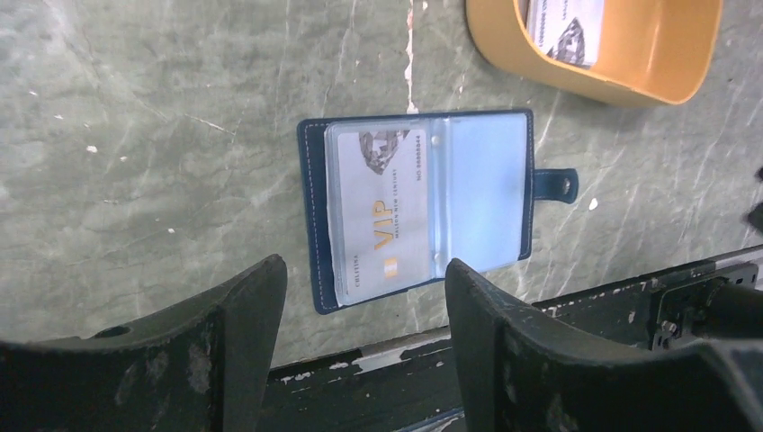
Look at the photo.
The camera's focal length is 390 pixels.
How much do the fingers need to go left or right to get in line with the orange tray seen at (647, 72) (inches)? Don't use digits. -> right by eight inches
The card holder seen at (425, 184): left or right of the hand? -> right
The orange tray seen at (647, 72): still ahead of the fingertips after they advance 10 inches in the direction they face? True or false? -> false
